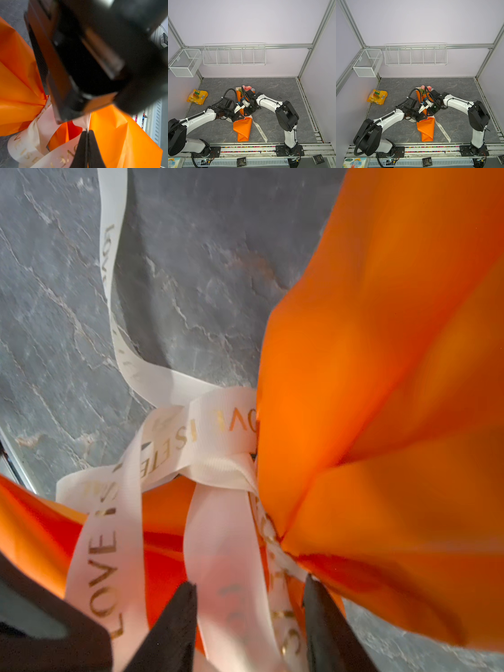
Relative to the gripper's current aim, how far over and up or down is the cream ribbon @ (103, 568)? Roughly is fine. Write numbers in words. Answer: Left: two inches; up: zero inches.
